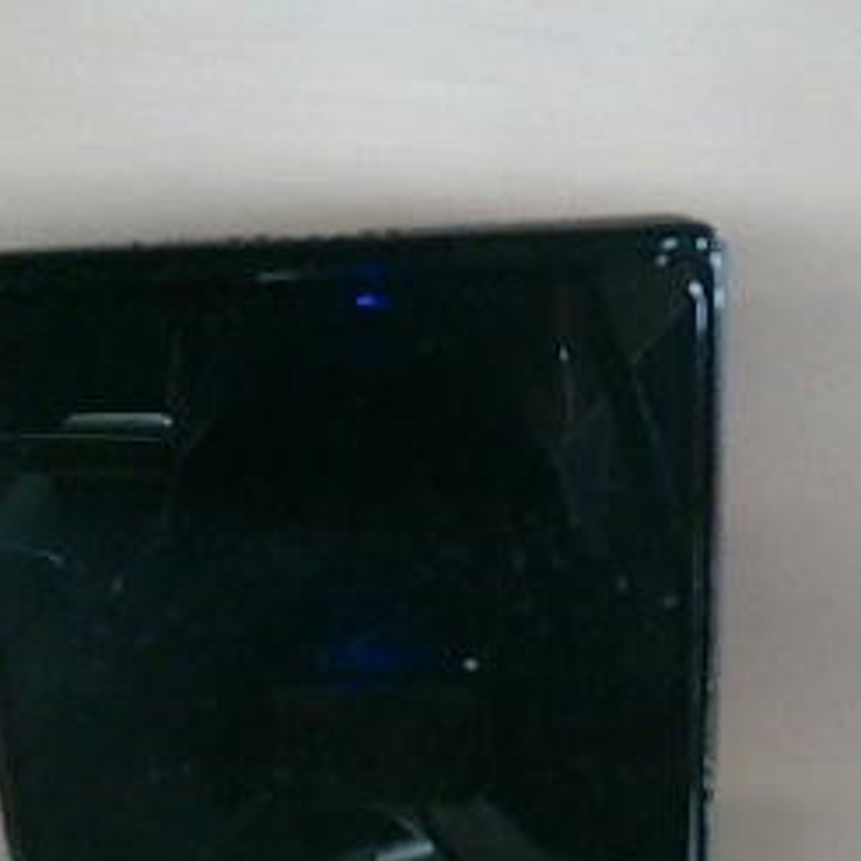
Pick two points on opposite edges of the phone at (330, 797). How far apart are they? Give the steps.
Actual size ≈ 7.1 cm
Edge pixels: (1, 805), (704, 789)
Size in the image = √((704 − 1)² + (805 − 789)²) = 703 px
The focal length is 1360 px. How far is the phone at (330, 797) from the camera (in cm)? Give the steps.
Depth = focal length × actual size / size in the image = 1360 × 7.1 / 703 = 13.7 cm
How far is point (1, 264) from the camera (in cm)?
12.1
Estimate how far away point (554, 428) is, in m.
0.125
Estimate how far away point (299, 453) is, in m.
0.125
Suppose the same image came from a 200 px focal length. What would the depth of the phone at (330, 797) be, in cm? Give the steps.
Depth = focal length × actual size / size in the image = 200 × 7.1 / 703 = 2.0 cm
